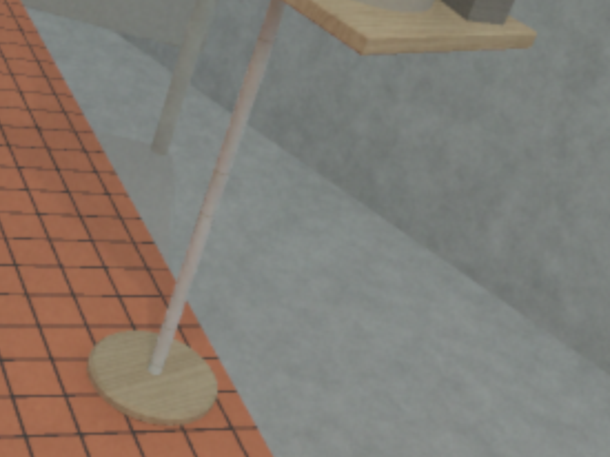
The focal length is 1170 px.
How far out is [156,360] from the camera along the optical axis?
60.7cm

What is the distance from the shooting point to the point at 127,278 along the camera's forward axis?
0.693m

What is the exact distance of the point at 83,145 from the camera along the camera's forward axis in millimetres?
815

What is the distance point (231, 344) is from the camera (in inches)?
89.08
